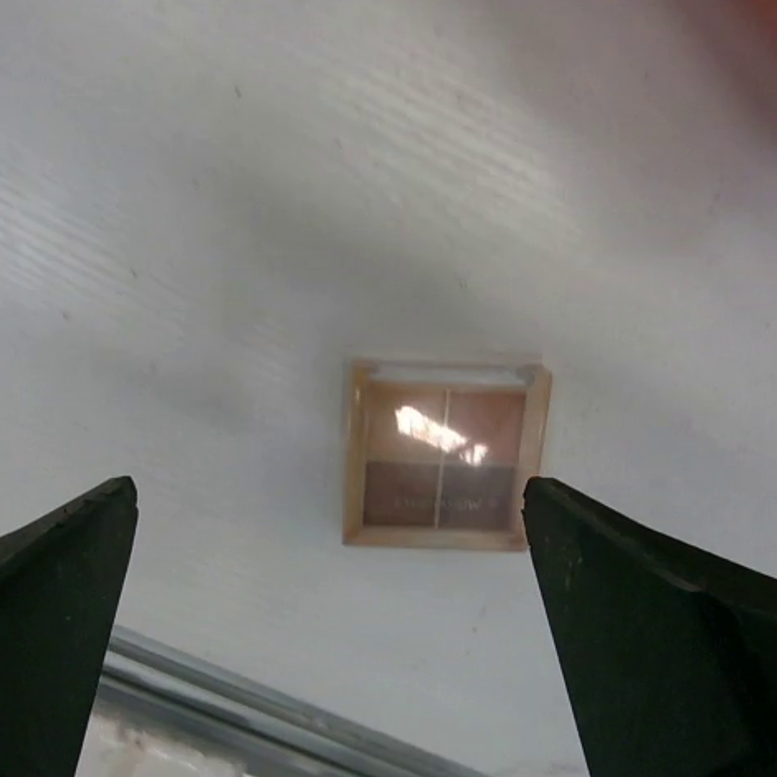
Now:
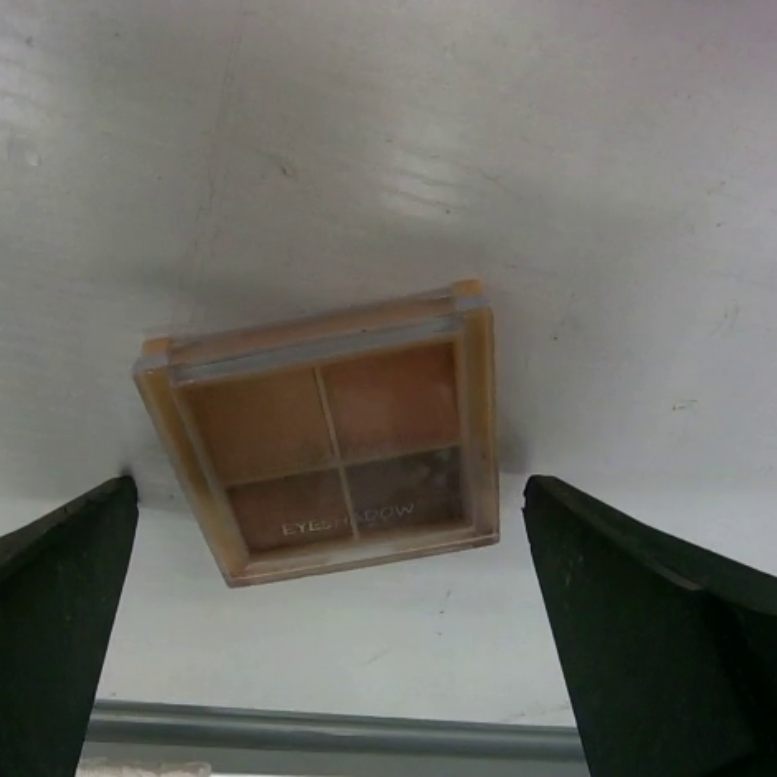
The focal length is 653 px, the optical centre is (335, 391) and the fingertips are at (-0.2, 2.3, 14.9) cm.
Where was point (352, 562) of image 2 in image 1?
[426, 545]
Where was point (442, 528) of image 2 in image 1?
[492, 531]
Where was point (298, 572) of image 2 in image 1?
[392, 540]
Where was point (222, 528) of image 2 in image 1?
[355, 493]
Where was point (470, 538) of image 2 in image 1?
[508, 544]
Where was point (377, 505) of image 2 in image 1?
[458, 496]
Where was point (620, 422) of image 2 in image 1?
[617, 485]
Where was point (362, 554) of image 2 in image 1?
[434, 540]
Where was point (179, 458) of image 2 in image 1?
[352, 428]
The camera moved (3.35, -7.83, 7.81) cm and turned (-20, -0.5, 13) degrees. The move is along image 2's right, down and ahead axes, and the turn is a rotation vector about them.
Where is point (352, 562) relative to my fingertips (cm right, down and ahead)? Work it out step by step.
Same point in image 1: (426, 545)
Lens distortion: small
Without the rotation = (426, 545) rotated by (20, 0.5, -13) degrees = (437, 291)
Parallax in y = 291 - 562 = -271 px
Pixels from centre = 291 - 391 = -100 px
Depth = (focal length × move down - pixels from centre × move ahead) / parallax = (653 × (-7.83) - (-100) × 7.81) / (-271) = (-5112.99 - (-781)) / (-271) = -4331.99 / (-271) = 16.0 cm
Right of the camera = (x - centre x) × depth / focal length = (352 - 335) × 16.0 / 653 = 0.4 cm
Down from the camera = (y - centre y) × depth / focal length = (562 - 391) × 16.0 / 653 = 4.2 cm
From the fingertips = (right, down, depth) - fingertips = (0.4, 4.2, 16.0) - (-0.2, 2.3, 14.9) = (0.6, 1.9, 1.1) cm
Is that point where the fingertips would close? no
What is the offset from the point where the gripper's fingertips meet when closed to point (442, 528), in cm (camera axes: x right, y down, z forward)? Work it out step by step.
Same point in image 1: (492, 531)
Lens distortion: small
Without the rotation = (492, 531) rotated by (20, 0.5, -13) degrees = (499, 263)
Parallax in y = 263 - 528 = -265 px
Pixels from centre = 263 - 391 = -128 px
Depth = (focal length × move down - pixels from centre × move ahead) / parallax = (653 × (-7.83) - (-128) × 7.81) / (-265) = (-5112.99 - (-999.68)) / (-265) = -4113.31 / (-265) = 15.5 cm
Right of the camera = (x - centre x) × depth / focal length = (442 - 335) × 15.5 / 653 = 2.5 cm
Down from the camera = (y - centre y) × depth / focal length = (528 - 391) × 15.5 / 653 = 3.3 cm
From the fingertips = (right, down, depth) - fingertips = (2.5, 3.3, 15.5) - (-0.2, 2.3, 14.9) = (2.7, 1.0, 0.6) cm
Is that point where the fingertips would close? maybe
